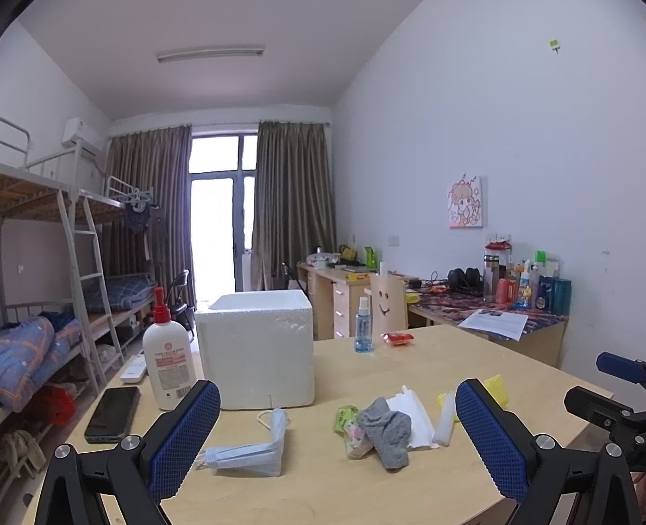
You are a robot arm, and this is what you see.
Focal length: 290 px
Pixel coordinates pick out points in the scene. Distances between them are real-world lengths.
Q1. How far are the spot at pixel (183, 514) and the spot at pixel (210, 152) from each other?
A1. I'd say 4.25 m.

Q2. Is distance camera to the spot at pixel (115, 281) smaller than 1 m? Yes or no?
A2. no

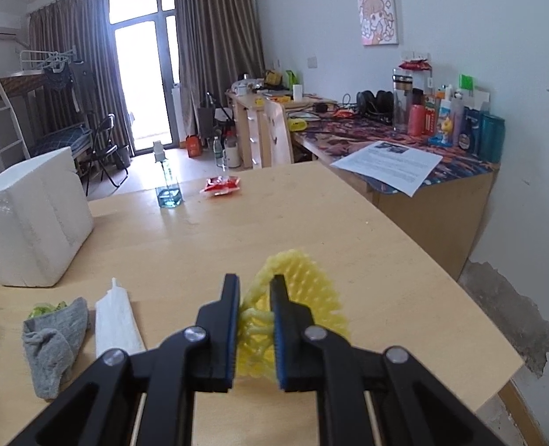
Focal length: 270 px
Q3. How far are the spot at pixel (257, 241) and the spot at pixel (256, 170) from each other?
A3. I'd say 0.27 m.

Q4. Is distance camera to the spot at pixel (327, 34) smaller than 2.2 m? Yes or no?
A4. yes

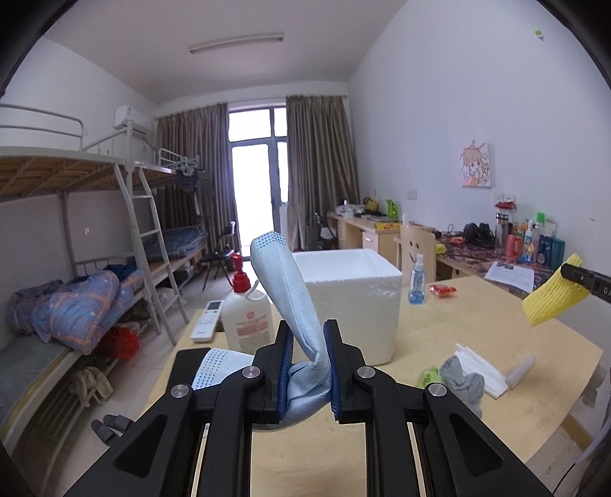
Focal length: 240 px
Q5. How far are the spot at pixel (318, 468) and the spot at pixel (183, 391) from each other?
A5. I'd say 0.23 m.

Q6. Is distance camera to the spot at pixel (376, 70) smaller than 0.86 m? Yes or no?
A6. no

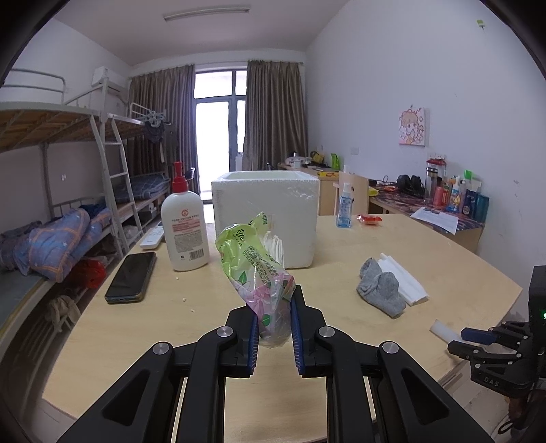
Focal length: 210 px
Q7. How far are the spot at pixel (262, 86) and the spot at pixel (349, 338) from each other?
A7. I'd say 4.02 m.

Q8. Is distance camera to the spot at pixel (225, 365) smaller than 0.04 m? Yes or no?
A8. no

